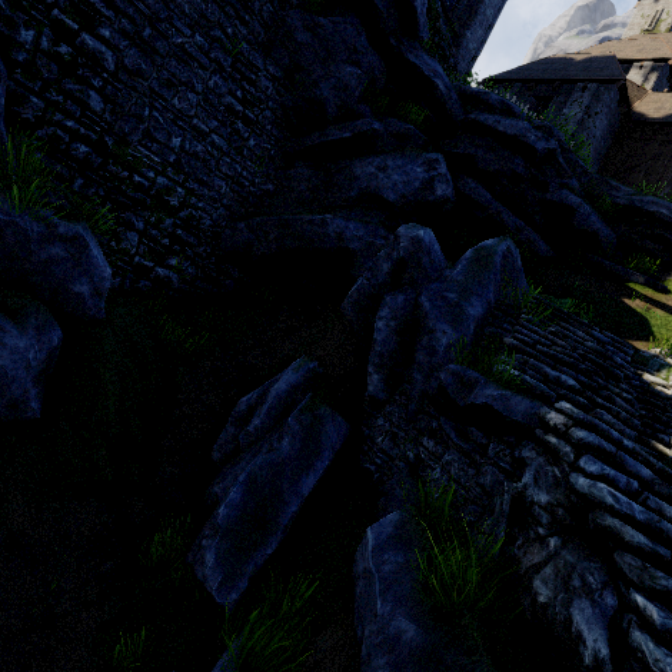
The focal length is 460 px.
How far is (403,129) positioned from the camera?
13.8 meters

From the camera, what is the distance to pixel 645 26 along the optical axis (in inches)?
1317

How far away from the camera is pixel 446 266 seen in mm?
10274

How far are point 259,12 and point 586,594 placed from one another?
13840 millimetres

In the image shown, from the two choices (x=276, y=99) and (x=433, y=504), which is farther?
(x=276, y=99)

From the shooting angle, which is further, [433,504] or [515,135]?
[515,135]

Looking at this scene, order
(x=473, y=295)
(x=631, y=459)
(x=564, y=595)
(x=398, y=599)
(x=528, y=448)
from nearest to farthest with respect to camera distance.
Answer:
(x=564, y=595) < (x=398, y=599) < (x=631, y=459) < (x=528, y=448) < (x=473, y=295)

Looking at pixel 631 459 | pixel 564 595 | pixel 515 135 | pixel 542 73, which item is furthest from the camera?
pixel 542 73

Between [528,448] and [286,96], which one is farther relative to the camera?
[286,96]

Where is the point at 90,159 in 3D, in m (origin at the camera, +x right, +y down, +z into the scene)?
(-5.40, -3.90, 9.69)

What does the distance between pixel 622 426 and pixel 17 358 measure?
345 inches

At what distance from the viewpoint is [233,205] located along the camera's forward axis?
1255cm

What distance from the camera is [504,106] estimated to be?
14844 millimetres

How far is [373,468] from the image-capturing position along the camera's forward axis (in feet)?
26.7

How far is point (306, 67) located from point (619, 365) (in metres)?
10.9

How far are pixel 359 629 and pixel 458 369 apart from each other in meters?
3.44

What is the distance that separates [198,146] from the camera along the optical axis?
1145 cm

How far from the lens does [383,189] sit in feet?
41.8

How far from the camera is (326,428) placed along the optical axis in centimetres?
773

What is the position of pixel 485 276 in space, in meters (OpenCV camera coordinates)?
(3.17, -1.29, 9.84)

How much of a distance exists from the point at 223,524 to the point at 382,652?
9.73ft

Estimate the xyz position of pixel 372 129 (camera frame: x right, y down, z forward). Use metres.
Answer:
(1.05, -6.04, 13.10)

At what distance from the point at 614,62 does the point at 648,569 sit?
2642 cm
